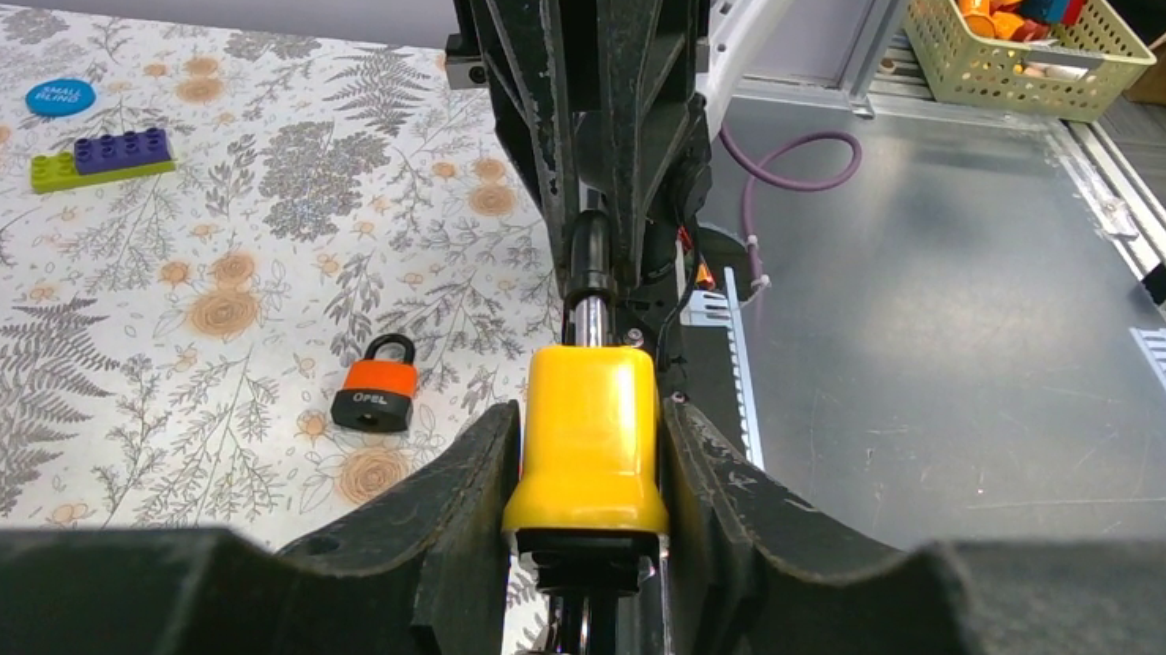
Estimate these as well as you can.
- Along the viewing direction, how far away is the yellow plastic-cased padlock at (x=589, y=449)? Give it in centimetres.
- 11.2 centimetres
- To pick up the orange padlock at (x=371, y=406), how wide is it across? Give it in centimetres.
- 4.3 centimetres
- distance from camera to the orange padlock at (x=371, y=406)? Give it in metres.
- 0.407 metres
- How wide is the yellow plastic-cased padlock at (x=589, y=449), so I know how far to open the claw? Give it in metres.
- 0.022 metres
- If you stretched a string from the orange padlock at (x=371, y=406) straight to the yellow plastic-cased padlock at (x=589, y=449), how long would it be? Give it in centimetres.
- 32.7 centimetres
